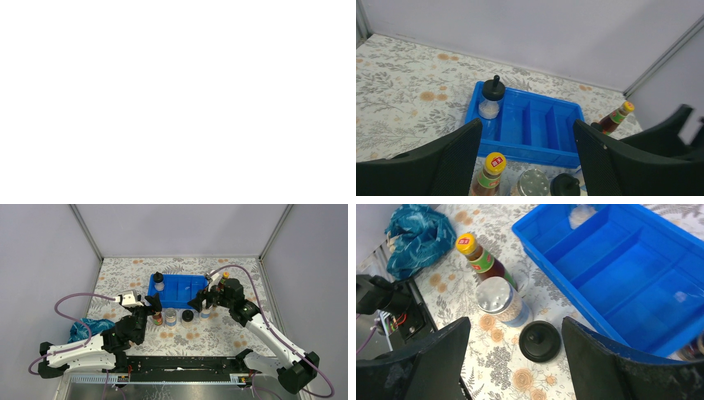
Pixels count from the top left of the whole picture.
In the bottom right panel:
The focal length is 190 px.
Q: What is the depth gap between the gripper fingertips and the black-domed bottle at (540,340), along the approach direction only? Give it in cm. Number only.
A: 4.6
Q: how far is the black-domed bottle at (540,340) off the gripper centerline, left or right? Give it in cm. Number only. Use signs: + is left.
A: -3.6
